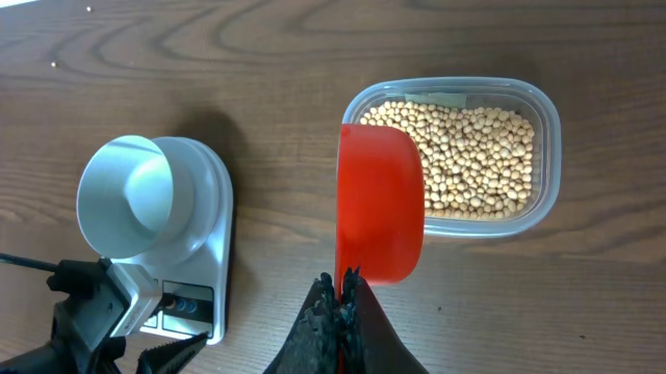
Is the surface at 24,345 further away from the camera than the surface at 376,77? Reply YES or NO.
YES.
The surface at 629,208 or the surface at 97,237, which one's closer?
The surface at 629,208.
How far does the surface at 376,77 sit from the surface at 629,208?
25.1 centimetres.
